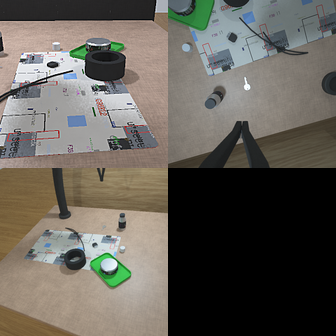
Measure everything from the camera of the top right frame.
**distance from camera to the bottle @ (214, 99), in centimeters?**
33.5 cm

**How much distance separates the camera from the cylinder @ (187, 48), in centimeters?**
37.7 cm

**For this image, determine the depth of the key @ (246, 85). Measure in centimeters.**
42.3 cm

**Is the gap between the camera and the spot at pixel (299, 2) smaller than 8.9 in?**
No

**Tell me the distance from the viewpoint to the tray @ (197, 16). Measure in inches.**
15.0 in

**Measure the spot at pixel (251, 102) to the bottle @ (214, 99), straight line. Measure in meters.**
0.154 m

